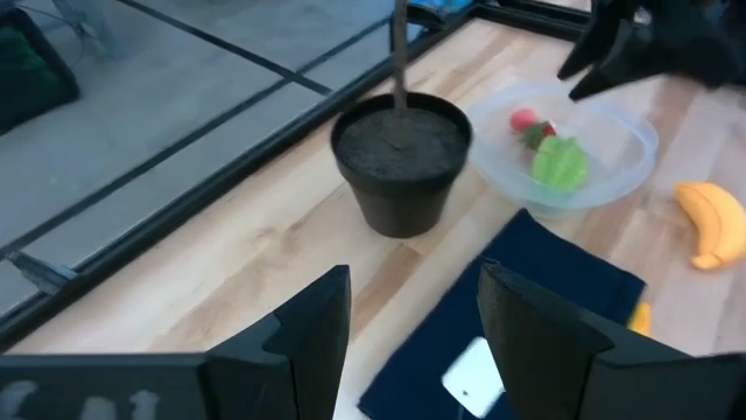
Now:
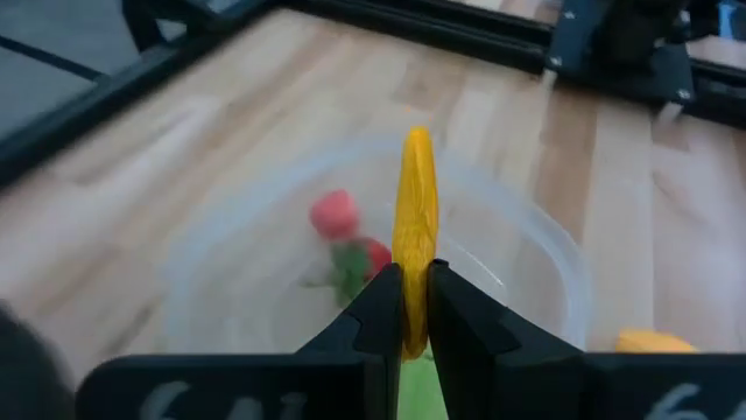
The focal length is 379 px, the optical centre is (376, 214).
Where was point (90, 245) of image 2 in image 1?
hidden
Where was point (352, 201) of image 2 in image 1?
[535, 113]
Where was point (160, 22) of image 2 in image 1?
[408, 25]
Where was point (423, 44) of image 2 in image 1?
[576, 42]
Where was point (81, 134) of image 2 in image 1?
[382, 79]
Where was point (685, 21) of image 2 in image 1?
out of view
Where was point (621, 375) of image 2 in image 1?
on the gripper
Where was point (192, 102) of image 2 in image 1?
[433, 68]
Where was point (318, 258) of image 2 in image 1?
[512, 141]
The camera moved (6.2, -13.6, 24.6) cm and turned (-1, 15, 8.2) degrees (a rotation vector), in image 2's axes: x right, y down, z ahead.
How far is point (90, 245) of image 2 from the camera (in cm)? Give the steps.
Same point in image 1: hidden, so can't triangulate
Depth ≈ 22.8 cm
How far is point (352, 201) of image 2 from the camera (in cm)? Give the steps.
Same point in image 1: (535, 113)
Lens distortion: small
With the camera's turn undone = (535, 113) rotated by (1, -15, -8.2) degrees = (413, 99)
Disparity in y = 99 − 201 = -102 px
Pixels from centre = 99 − 214 = -115 px
Depth = (focal length × move down − pixels from centre × move ahead) ÷ disparity = (379 × (-13.6) − (-115) × 24.6) ÷ (-102) = (-5154.4 − (-2829)) ÷ (-102) = -2325.4 ÷ (-102) = 22.8 cm
